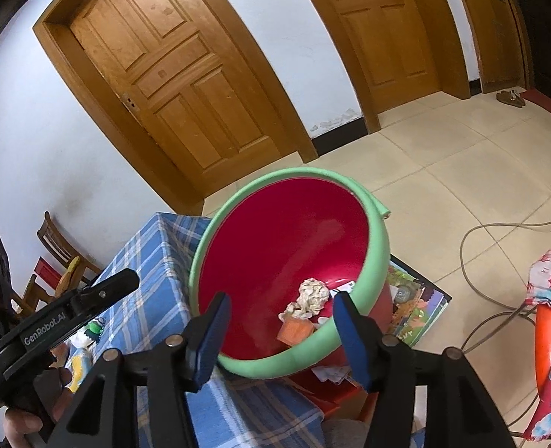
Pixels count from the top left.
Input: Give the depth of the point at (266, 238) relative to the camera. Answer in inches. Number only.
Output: 14.3
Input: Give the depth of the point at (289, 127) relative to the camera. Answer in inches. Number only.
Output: 47.4
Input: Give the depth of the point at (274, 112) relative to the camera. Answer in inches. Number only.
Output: 52.4
